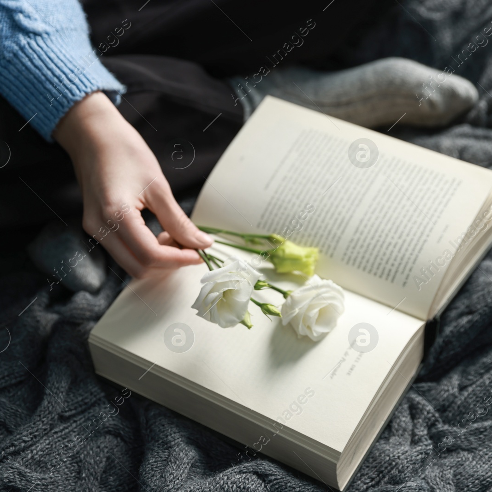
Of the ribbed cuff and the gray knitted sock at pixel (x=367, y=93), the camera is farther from the gray knitted sock.
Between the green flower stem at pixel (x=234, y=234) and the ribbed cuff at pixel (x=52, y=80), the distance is 15.1 cm.
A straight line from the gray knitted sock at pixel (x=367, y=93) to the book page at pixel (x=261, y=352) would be 23.8 cm long.
